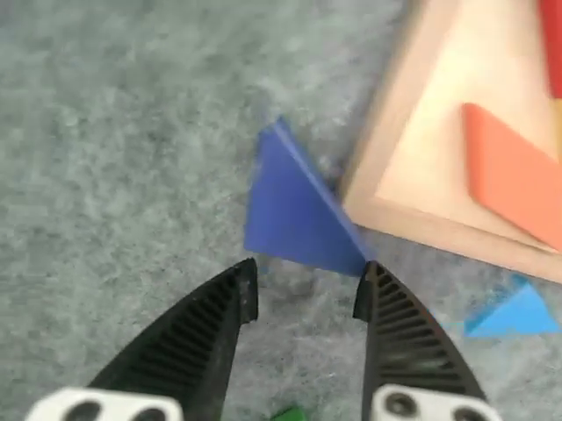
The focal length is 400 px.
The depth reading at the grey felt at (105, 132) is 5 inches.
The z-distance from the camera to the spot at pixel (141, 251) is 5 inches.
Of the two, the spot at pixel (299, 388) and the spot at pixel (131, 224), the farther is the spot at pixel (299, 388).
